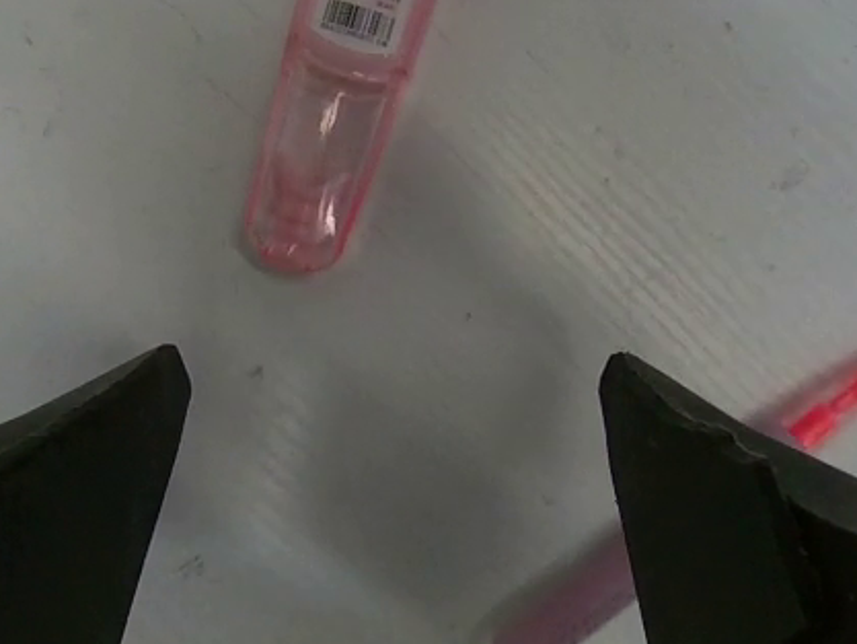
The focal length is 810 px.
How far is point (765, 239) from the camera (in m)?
0.166
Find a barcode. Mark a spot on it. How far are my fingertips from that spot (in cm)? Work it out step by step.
Where the fingertips would meet: pixel (391, 373), depth: about 14.9 cm
Barcode: pixel (350, 19), depth: about 15.1 cm
Ahead = object depth - fingertip depth = 15.1 - 14.9 = 0.2 cm
Right of the fingertips: about -0.8 cm
Down from the fingertips: about -6.6 cm
Total distance = sqrt(ahead^2 + right^2 + down^2) = sqrt(0.2^2 + (-0.8)^2 + (-6.6)^2) = 6.7 cm
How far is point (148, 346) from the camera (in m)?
0.168
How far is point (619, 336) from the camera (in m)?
0.168
